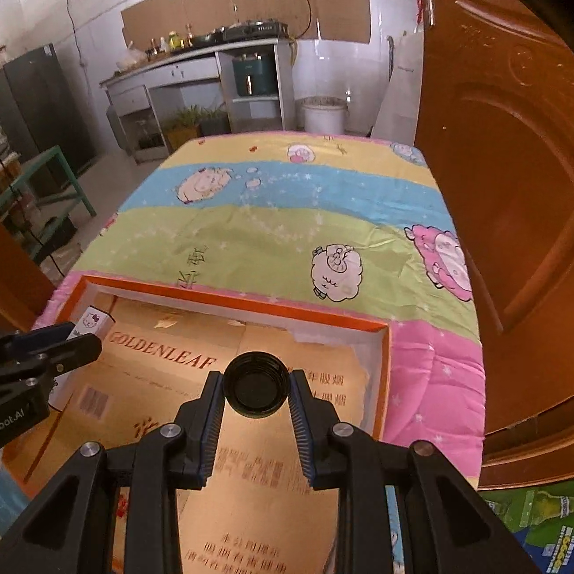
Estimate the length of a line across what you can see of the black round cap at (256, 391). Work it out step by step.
Physical size ≈ 3.2 cm
Endpoints: (256, 351), (256, 418)
Size in pixels = 418 - 351 = 67 px
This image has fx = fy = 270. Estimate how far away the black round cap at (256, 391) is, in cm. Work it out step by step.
Distance = focal length × physical size / size in pixels = 270 × 3.2 / 67 = 12.9 cm
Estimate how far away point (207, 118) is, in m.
1.410
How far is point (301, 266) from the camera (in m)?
0.258
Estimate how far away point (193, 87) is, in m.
1.367
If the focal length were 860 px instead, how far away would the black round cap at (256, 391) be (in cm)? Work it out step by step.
Distance = focal length × physical size / size in pixels = 860 × 3.2 / 67 = 41.1 cm
